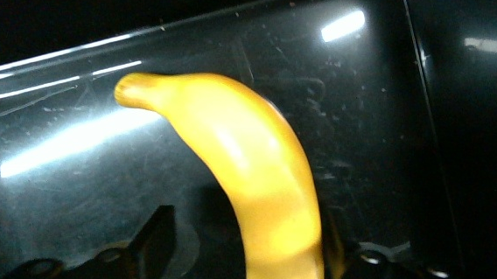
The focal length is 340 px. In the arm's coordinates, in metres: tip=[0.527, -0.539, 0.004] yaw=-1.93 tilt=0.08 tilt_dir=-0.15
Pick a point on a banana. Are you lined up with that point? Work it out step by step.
Banana: at (259, 180)
Going straight down, the gripper lands at: (250, 232)
Error right in the image ~ 0.007 m
Error up in the image ~ 0.033 m
Image right, in the arm's axes = (cos(yaw), sin(yaw)) = (cos(-1.93), sin(-1.93)) = (-0.352, -0.936)
Image up, in the arm's axes = (-sin(yaw), cos(yaw)) = (0.936, -0.352)
Move = error right * image right + error up * image up = 0.007 * (-0.352, -0.936) + 0.033 * (0.936, -0.352) = (0.028, -0.018) m
New position = tip + move = (0.527, -0.539) + (0.028, -0.018) = (0.555, -0.557) m
Distance to move = sqrt(0.028**2 + (-0.018)**2) = 0.033 m
Lined up (within 0.02 m)? 0.033 >= 0.02, so no
